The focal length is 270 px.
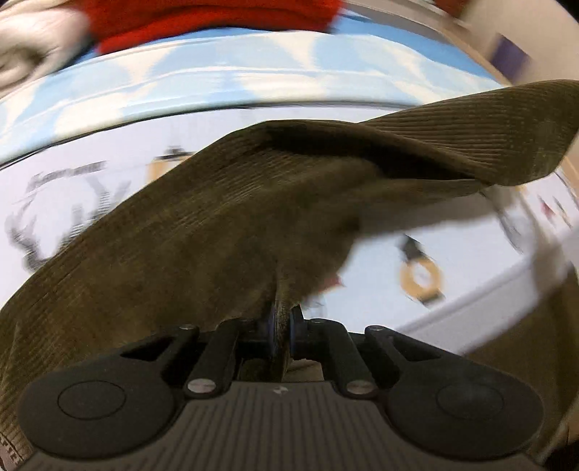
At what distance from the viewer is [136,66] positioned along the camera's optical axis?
353 mm

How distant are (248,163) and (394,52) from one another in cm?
58.5

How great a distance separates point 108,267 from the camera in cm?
17.4

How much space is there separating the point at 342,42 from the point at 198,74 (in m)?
0.336

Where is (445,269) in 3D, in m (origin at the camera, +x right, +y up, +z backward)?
(0.184, -0.031, -0.266)

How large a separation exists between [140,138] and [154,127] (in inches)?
0.98

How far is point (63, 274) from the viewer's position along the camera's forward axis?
6.46 inches

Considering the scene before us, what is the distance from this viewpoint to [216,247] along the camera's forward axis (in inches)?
7.43

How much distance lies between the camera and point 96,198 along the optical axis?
238 millimetres

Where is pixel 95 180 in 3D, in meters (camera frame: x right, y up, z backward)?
(-0.213, 0.070, -0.247)

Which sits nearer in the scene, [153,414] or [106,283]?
[153,414]

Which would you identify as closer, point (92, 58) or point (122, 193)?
point (122, 193)

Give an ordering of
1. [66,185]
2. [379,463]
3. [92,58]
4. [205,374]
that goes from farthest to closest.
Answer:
1. [92,58]
2. [66,185]
3. [205,374]
4. [379,463]

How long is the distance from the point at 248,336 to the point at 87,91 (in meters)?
0.484

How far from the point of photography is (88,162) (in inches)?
10.04

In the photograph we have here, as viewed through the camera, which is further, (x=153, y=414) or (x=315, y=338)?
(x=315, y=338)

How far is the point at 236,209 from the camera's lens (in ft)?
0.634

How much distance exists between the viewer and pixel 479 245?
0.953 feet

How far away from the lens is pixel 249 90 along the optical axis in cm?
34.1

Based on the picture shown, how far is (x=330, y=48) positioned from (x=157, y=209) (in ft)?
1.598

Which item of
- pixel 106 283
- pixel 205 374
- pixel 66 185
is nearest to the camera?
pixel 205 374

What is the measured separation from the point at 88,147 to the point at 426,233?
43.4 cm

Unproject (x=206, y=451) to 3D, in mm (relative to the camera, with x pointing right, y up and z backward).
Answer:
(-15, -40, -39)
